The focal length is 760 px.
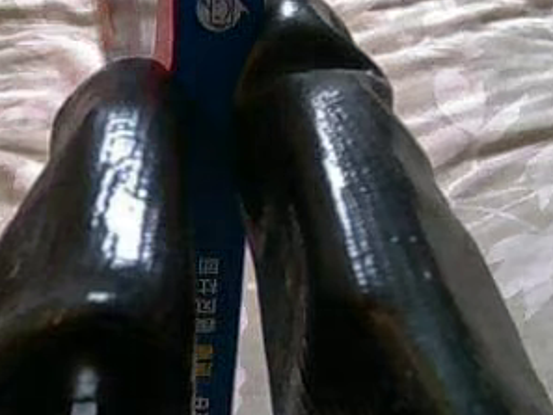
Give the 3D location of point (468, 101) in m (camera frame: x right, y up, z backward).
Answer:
(0.097, 0.055, -0.390)

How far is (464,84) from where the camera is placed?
0.398m

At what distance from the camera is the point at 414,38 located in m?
0.425

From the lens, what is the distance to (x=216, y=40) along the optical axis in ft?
0.253

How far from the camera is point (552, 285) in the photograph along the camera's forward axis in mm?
319

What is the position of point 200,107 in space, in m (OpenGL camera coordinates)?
(-0.009, 0.011, -0.081)

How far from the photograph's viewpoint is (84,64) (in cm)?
42.8

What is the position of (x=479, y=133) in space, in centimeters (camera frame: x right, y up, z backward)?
(9.8, 3.7, -37.5)

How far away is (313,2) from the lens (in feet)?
0.266

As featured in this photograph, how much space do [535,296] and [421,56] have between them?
0.516 ft

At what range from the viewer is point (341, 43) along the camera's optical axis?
0.263 ft

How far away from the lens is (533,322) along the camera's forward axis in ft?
1.014

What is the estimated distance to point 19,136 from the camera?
1.287 ft
